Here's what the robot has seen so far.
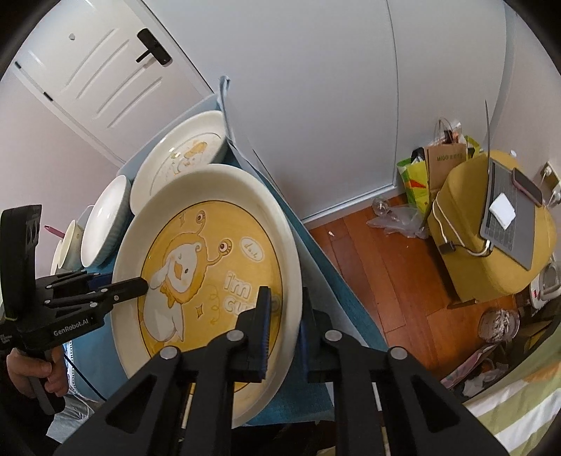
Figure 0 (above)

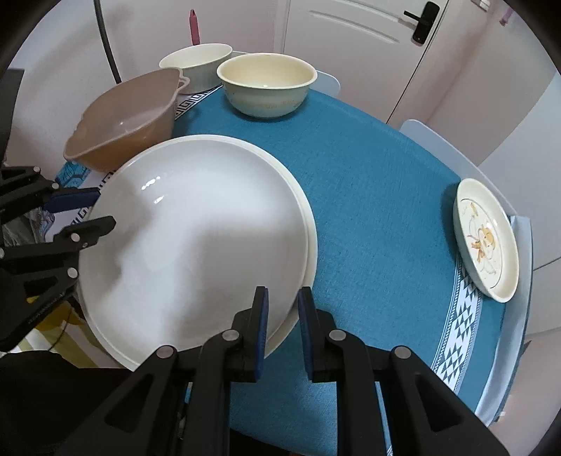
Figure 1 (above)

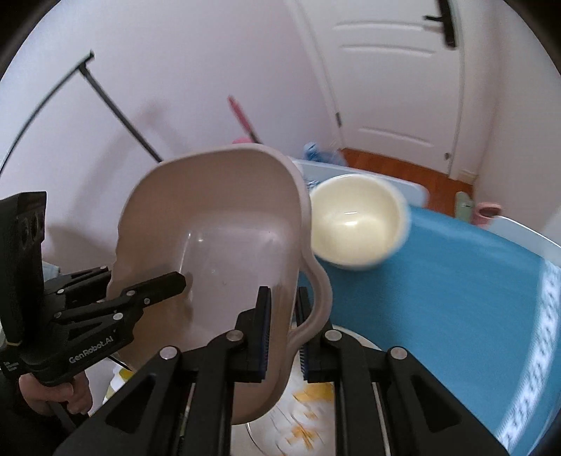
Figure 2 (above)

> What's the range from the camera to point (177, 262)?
roughly 16.5 cm
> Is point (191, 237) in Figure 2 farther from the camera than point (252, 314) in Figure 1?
yep
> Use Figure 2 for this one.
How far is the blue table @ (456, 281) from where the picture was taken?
roughly 17.4 cm
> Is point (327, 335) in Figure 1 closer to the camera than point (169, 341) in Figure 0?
yep
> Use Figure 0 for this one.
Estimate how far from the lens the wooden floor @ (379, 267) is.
roughly 76.1 cm
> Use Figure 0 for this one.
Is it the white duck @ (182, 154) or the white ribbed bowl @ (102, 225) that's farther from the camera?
the white ribbed bowl
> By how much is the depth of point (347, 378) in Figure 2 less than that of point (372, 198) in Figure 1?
15.1 cm
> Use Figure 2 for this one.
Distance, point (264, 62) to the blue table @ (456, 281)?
roughly 91.9 cm
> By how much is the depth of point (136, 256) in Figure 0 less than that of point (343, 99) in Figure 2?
80.9 cm
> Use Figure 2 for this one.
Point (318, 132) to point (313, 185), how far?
roughly 96.2 cm
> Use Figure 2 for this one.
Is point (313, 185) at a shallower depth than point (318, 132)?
yep
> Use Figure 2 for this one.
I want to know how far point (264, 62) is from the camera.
roughly 65.1 cm
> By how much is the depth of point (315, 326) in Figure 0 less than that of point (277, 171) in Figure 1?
6.4 cm
